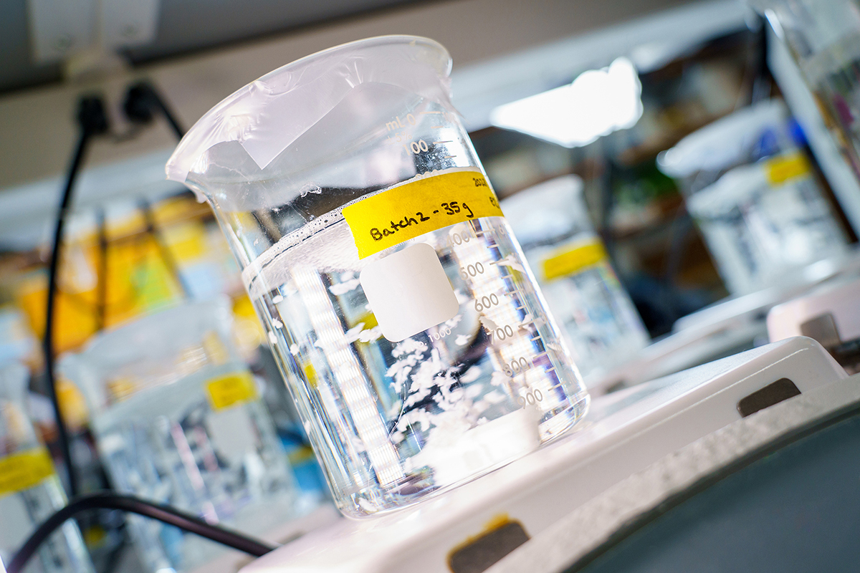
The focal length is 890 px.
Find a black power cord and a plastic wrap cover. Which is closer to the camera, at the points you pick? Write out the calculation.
Black power cord: pixel (87, 130), depth ≈ 60.9 cm
Plastic wrap cover: pixel (310, 98), depth ≈ 34.1 cm
Compare the depths: 34.1 < 60.9
Closer to the camera: plastic wrap cover
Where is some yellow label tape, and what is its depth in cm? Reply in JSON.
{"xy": [420, 209], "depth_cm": 34.0}
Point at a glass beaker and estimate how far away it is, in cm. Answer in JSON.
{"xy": [383, 270], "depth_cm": 33.3}
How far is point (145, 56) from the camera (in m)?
0.656
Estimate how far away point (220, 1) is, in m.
0.619
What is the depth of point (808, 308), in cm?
43.0
